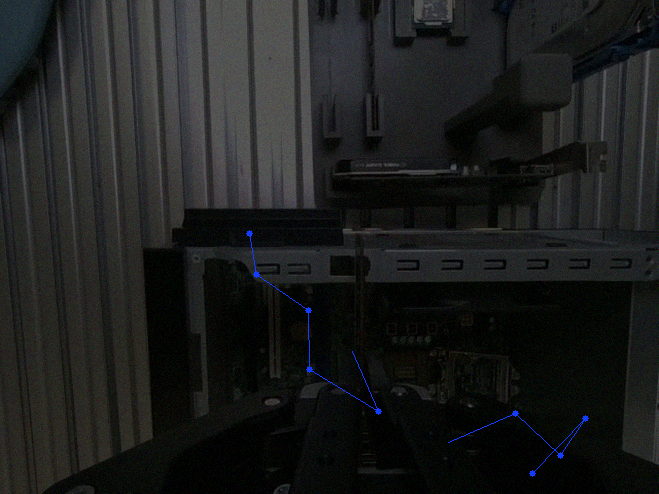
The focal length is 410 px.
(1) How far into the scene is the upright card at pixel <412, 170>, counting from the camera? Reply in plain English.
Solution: It's roughly 28.5 centimetres from the lens.
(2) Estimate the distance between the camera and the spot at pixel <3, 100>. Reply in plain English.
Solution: 33.1 centimetres or so.
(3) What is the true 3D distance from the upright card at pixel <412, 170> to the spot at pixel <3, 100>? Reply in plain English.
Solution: My estimate is 33.6 centimetres.
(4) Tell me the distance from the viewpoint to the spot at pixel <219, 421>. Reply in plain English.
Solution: I'd estimate 9.8 centimetres.
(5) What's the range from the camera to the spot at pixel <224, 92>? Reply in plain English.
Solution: Roughly 35.3 centimetres from the viewpoint.
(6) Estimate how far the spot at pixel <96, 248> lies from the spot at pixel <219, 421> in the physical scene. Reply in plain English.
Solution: It comes to 32.4 centimetres.
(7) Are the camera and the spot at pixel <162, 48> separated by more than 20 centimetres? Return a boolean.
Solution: True
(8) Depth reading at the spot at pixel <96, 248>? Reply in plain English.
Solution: 36.2 centimetres, roughly.
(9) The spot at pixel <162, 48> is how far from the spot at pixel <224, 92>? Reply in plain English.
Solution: Around 6.4 centimetres, point to point.
